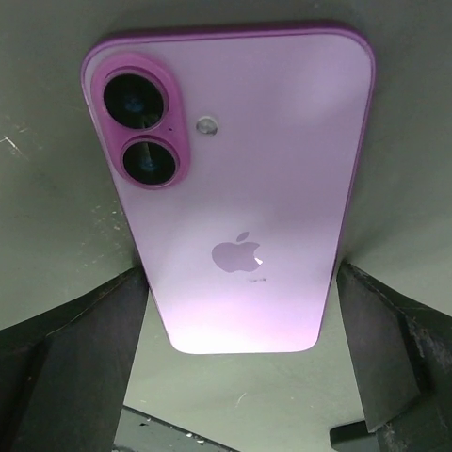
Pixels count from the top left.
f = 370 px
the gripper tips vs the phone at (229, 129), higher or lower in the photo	lower
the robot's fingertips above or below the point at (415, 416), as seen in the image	above
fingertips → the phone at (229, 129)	2.7 in
